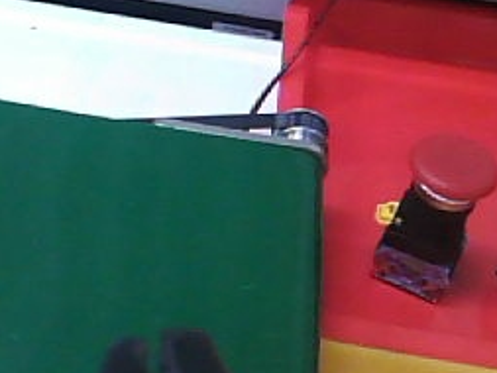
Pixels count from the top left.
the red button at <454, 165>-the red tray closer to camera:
red button
